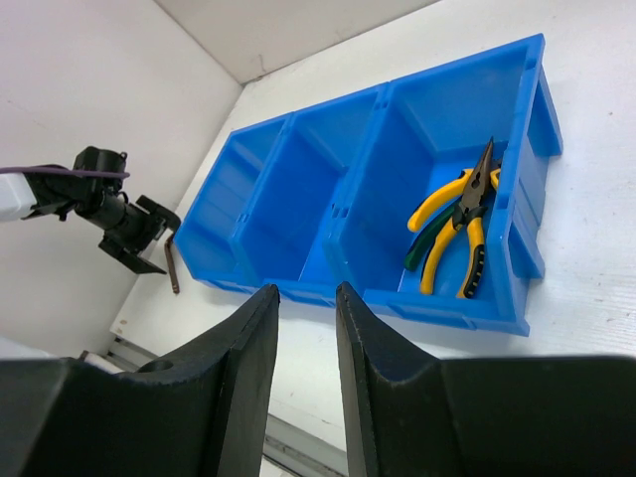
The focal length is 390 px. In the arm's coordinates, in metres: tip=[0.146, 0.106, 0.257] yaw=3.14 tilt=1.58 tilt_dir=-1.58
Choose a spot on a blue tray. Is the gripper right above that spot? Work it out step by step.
Blue tray: pixel (400, 119)
Where the gripper would land: (507, 431)
Offset right in the picture ≈ 0.009 m (measured parallel to the ground, though from here the point appears left of the landing spot)
Offset up in the picture ≈ 0.293 m
Picture right, in the arm's axes = (cos(yaw), sin(yaw)) = (cos(3.14), sin(3.14)) = (-1.000, 0.002)
Picture up, in the arm's axes = (-sin(yaw), cos(yaw)) = (-0.002, -1.000)
Move = offset right · picture right + offset up · picture up = 0.009 · (-1.000, 0.002) + 0.293 · (-0.002, -1.000) = (-0.010, -0.293) m
Goal = tip + move = (0.146, 0.106) + (-0.010, -0.293) = (0.136, -0.187) m
Distance to move = √((-0.010)² + (-0.293)²) = 0.293 m
Lined up (within 0.02 m)? 0.293 ≥ 0.02, so no
